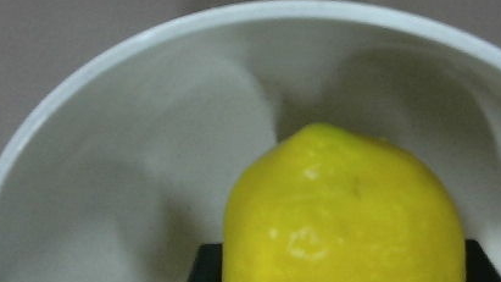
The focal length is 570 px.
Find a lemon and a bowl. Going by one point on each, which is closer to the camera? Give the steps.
Lemon: at (345, 255), depth: about 12.5 cm
Bowl: at (110, 184), depth: about 15.9 cm
Compare the depths: 12.5 < 15.9
Answer: lemon
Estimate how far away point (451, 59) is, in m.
0.16
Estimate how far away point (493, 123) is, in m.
0.17
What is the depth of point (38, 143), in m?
0.12
